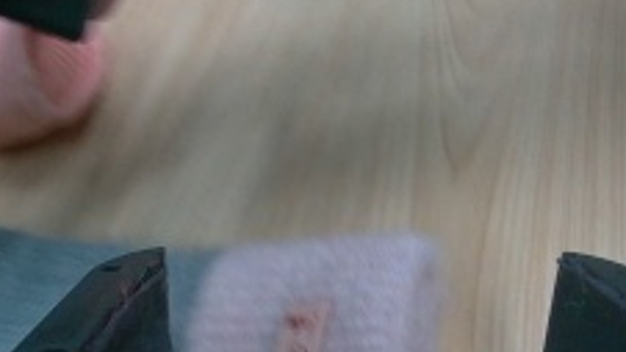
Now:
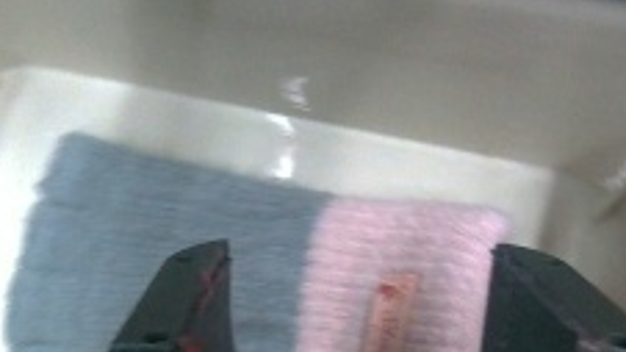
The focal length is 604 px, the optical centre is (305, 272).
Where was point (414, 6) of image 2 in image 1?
out of view
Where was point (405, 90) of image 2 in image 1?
out of view
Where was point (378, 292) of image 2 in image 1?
moved
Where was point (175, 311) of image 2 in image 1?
on the gripper
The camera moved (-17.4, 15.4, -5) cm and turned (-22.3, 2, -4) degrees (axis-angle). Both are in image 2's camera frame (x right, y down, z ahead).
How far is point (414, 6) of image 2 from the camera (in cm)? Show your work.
In image 1: out of view, so can't triangulate
Depth ≈ 14.2 cm
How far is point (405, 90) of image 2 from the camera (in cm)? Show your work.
In image 1: out of view, so can't triangulate
Depth ≈ 17.6 cm
